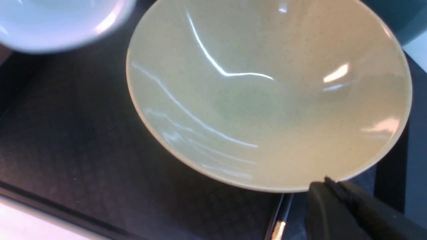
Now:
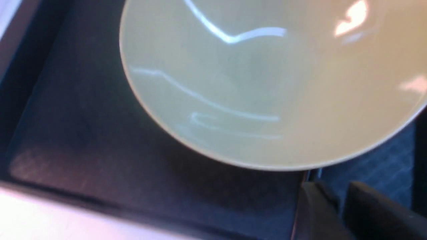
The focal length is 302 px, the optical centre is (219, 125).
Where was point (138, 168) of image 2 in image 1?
[114, 181]
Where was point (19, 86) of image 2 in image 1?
[9, 84]
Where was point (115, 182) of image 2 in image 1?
[86, 192]
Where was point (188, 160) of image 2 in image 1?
[166, 179]
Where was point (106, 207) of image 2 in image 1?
[72, 216]
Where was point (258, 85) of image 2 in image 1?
[243, 119]
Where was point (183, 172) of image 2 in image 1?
[159, 191]
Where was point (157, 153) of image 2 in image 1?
[136, 169]
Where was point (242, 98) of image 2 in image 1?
[227, 128]
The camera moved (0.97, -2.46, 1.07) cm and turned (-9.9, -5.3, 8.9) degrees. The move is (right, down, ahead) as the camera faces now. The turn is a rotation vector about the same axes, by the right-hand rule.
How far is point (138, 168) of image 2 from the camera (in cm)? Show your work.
In image 1: (114, 181)
Lens distortion: small
With the camera's turn undone = (114, 181) rotated by (9.9, 5.3, -8.9) degrees = (152, 140)
Disparity in y = 140 − 168 = -28 px
Pixels from centre = 140 − 125 = 15 px
Depth = (focal length × move down − pixels from centre × move ahead) ÷ disparity = (302 × (-2.46) − 15 × 1.07) ÷ (-28) = (-742.92 − 16.05) ÷ (-28) = -758.97 ÷ (-28) = 27.1 cm
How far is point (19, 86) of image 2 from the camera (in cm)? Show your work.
In image 1: (9, 84)
Lens distortion: small
With the camera's turn undone = (9, 84) rotated by (9.9, 5.3, -8.9) degrees = (35, 64)
Disparity in y = 64 − 86 = -22 px
Pixels from centre = 64 − 125 = -61 px
Depth = (focal length × move down − pixels from centre × move ahead) ÷ disparity = (302 × (-2.46) − (-61) × 1.07) ÷ (-22) = (-742.92 − (-65.27)) ÷ (-22) = -677.65 ÷ (-22) = 30.8 cm
